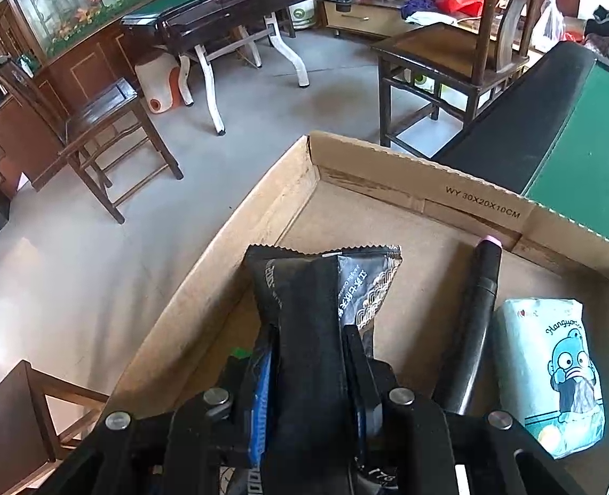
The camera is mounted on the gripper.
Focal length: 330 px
1. Roughly how far is the spot at pixel (289, 221) from the spot at pixel (135, 18) in the actual scene?
[A] 95.2 centimetres
[B] 284.3 centimetres
[C] 164.5 centimetres
[D] 55.1 centimetres
[C] 164.5 centimetres
2. Measure how far the spot at pixel (178, 47) and the spot at pixel (298, 448) are from each other.
[A] 212.1 centimetres
[B] 329.6 centimetres
[C] 512.2 centimetres
[D] 136.5 centimetres
[D] 136.5 centimetres
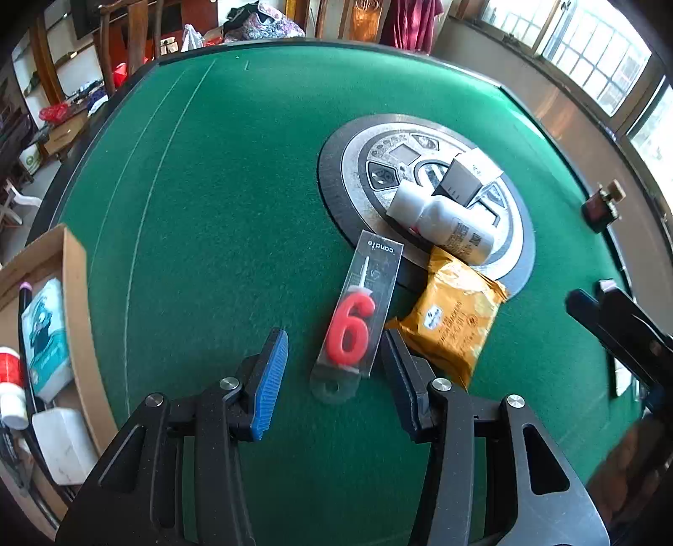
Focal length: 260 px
3. Roughly how far is the spot at pixel (211, 408) from the spot at pixel (265, 74) in the actual scene?
[A] 129.0 centimetres
[B] 71.7 centimetres
[C] 39.8 centimetres
[C] 39.8 centimetres
4. Measure how far the spot at pixel (270, 78) and the spot at pixel (217, 353) are from each other.
[A] 34.9 centimetres
[B] 16.6 centimetres
[A] 34.9 centimetres
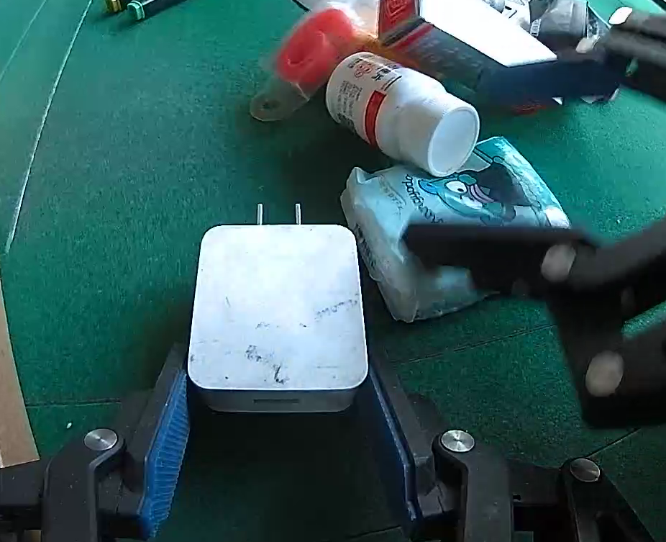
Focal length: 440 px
5. Roughly how far is the spot at pixel (208, 412) from the spot at pixel (292, 157) in the actual scene?
[A] 21.9 centimetres
[B] 10.5 centimetres
[C] 45.5 centimetres
[B] 10.5 centimetres
6. Measure how far the spot at pixel (49, 16) and the spot at pixel (59, 436) are from each other.
[A] 30.8 centimetres
[B] 14.9 centimetres
[A] 30.8 centimetres
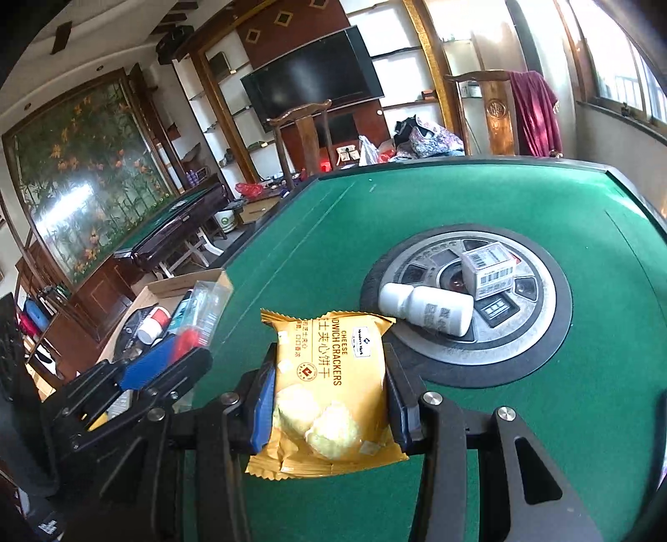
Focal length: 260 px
7. Roughly how far is the spot at pixel (195, 207) from the spot at pixel (246, 192) in the actual scene?
[A] 179.4 centimetres
[B] 45.5 centimetres
[C] 71.9 centimetres
[D] 113.5 centimetres
[D] 113.5 centimetres
8. Measure how far the spot at pixel (318, 97) and the spot at pixel (210, 253) are from each other.
[A] 187.1 centimetres
[B] 300.7 centimetres
[C] 116.4 centimetres
[A] 187.1 centimetres
